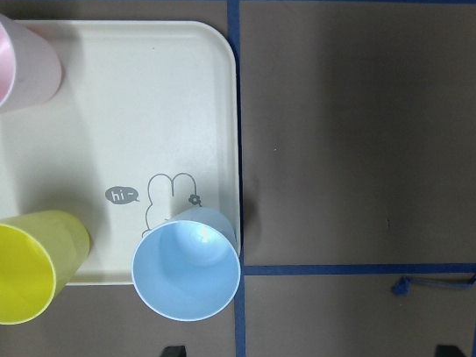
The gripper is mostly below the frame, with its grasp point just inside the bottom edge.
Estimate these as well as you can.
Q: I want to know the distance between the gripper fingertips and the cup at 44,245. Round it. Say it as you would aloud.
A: twenty-two centimetres
